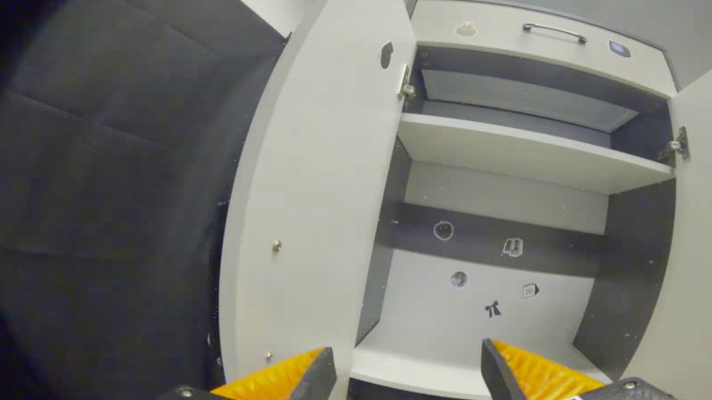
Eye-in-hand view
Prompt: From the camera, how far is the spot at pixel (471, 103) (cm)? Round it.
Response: Estimated at 62 centimeters.

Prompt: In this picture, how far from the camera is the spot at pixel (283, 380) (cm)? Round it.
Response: I'd estimate 11 centimeters.

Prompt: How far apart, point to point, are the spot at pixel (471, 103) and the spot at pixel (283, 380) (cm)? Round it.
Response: Around 70 centimeters.

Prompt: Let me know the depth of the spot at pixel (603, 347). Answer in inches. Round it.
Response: Roughly 13 inches from the viewpoint.

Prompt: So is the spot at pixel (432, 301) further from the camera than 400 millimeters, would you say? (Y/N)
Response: Y

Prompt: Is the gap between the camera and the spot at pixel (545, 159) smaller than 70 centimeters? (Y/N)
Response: Y

